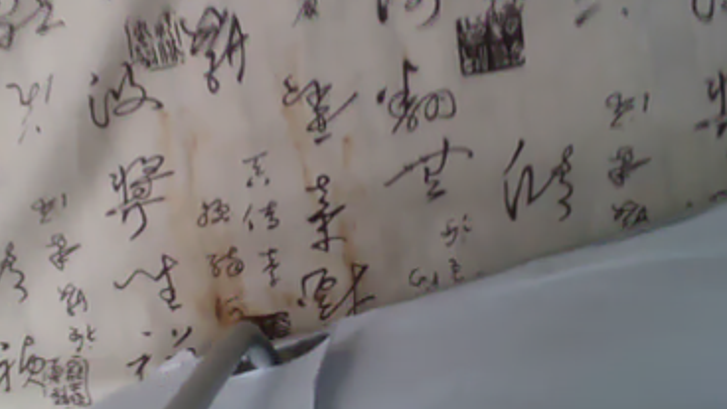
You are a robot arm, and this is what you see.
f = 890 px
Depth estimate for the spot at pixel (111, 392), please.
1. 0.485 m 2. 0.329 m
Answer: 1. 0.485 m
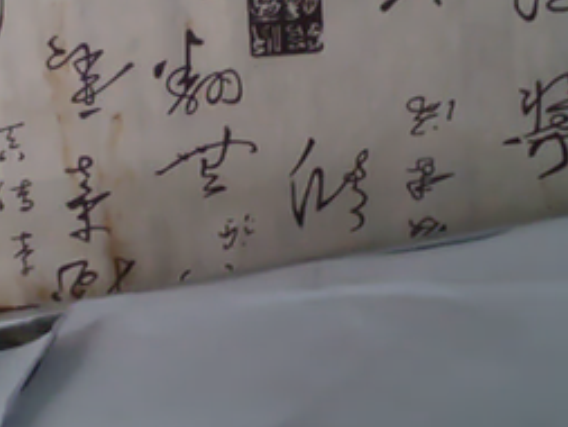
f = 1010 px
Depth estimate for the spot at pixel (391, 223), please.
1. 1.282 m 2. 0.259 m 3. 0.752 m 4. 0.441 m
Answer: 4. 0.441 m
